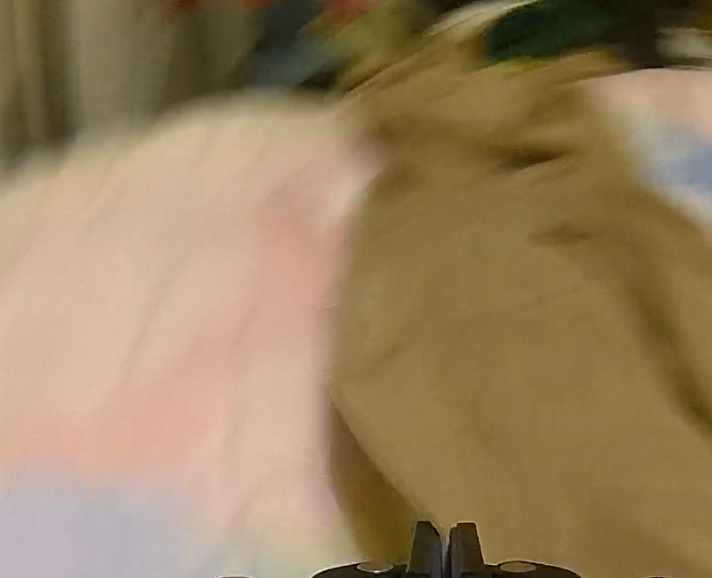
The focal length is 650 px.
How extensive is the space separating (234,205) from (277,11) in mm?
1238

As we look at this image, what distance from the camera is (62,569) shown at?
25.5cm

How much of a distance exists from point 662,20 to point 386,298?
1259 millimetres

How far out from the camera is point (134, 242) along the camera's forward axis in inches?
18.21

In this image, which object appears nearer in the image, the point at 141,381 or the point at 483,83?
the point at 141,381

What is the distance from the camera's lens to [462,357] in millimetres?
336

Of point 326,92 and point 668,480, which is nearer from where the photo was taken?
point 668,480

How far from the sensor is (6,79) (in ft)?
4.138

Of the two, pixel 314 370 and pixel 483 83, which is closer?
pixel 314 370

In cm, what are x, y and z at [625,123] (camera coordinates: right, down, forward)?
(27.0, -17.8, 61.6)

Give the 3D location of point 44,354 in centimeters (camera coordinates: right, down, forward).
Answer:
(-19.4, 3.4, 37.0)

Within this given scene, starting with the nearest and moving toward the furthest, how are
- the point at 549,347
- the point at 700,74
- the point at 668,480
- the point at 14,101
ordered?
1. the point at 668,480
2. the point at 549,347
3. the point at 700,74
4. the point at 14,101

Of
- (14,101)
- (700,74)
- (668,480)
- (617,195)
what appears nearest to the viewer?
(668,480)

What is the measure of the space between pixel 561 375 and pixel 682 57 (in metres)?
1.240

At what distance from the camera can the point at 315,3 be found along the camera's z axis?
5.107ft

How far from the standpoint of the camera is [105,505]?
0.285 metres

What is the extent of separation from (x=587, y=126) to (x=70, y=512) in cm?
48.1

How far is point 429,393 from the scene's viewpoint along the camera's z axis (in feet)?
1.047

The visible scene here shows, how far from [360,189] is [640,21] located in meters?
1.133

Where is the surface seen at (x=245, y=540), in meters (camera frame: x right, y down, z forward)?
(-0.052, 0.110, 0.273)

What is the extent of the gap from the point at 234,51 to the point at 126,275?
32.00 inches

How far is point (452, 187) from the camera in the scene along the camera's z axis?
0.449 metres

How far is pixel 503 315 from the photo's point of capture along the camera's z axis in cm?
35.5
